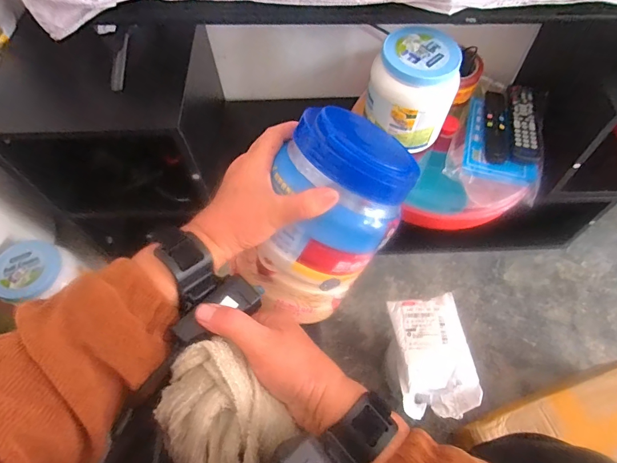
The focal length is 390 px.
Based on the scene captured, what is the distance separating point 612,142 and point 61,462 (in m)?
1.029

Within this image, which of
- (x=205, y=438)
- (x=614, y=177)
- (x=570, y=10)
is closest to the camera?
(x=205, y=438)

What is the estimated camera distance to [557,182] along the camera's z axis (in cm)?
70.5

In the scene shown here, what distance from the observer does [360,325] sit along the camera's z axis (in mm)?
846

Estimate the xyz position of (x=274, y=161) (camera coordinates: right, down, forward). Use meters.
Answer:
(-0.030, -0.063, 0.361)

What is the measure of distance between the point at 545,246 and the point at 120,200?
3.107 feet

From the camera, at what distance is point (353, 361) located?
2.648ft

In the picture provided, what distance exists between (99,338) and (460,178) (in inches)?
23.53

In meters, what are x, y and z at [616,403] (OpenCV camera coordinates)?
(0.532, 0.297, 0.639)

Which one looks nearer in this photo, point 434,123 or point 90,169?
point 434,123

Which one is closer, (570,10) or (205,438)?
(205,438)

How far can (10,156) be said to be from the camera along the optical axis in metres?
0.662

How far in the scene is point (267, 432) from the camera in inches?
11.55

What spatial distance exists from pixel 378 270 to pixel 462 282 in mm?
197

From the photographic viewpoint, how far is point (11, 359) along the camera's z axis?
0.838 ft

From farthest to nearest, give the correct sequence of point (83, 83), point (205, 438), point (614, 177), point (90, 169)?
1. point (614, 177)
2. point (90, 169)
3. point (83, 83)
4. point (205, 438)

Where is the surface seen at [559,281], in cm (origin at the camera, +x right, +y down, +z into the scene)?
(58.7, 11.6, 88.4)

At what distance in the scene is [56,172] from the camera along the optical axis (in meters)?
0.721

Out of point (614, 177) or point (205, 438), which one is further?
point (614, 177)

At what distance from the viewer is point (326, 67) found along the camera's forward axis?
857mm

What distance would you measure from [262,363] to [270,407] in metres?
0.036

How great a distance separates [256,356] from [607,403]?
69.3 cm

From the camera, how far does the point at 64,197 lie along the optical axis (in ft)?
2.515
